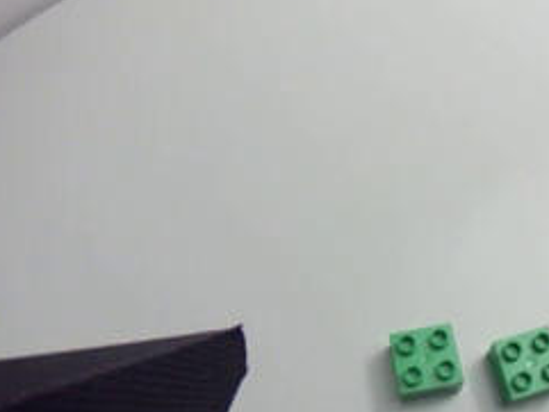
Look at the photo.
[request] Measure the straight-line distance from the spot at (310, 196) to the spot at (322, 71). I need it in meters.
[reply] 0.11
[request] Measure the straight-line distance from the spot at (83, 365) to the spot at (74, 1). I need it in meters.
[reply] 0.56
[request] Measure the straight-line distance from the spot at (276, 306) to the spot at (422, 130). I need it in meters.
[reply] 0.15
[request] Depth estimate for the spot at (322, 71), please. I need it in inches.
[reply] 15
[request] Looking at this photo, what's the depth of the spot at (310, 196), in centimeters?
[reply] 32
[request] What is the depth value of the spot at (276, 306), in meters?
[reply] 0.28
